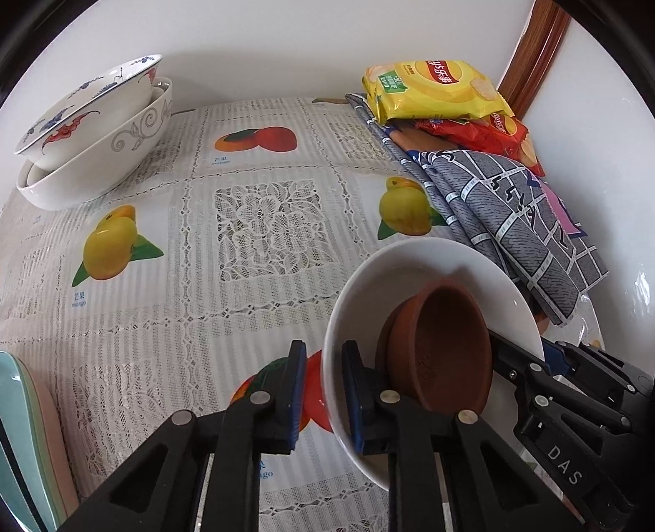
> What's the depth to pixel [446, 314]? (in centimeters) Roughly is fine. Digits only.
12
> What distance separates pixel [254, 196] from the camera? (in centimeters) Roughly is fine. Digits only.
19
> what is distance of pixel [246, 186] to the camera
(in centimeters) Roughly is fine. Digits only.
20
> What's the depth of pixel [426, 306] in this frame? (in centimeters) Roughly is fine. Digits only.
11
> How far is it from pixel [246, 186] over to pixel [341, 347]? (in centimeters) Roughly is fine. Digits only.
16
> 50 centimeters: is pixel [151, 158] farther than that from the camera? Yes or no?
No.
